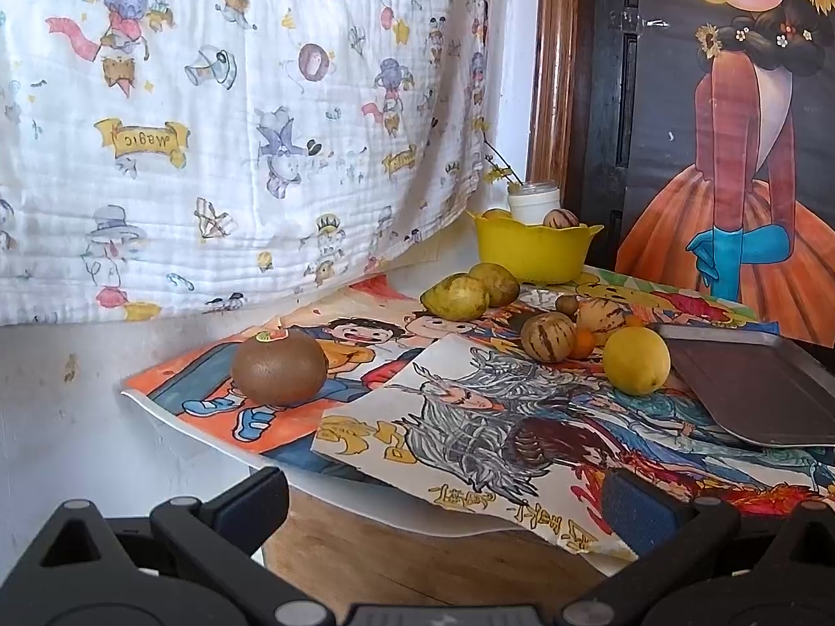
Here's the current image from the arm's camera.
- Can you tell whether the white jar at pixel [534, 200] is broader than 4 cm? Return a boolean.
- true
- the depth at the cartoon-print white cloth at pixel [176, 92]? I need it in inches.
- It's about 10.0 in away.
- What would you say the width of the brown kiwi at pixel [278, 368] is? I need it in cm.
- The brown kiwi at pixel [278, 368]: about 4.4 cm.
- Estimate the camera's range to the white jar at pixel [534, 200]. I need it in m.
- Estimated at 0.695 m.
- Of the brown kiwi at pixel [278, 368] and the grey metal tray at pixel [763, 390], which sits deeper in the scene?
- The grey metal tray, by depth.
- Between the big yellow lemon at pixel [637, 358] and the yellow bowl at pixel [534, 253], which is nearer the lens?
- The big yellow lemon, I think.
